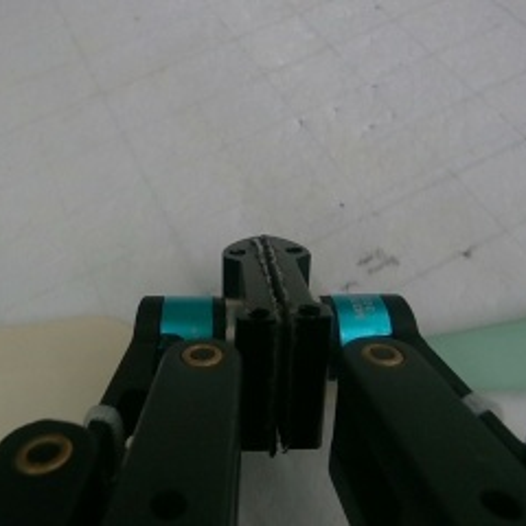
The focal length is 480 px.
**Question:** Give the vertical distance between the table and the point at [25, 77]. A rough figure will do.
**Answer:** ~0 cm.

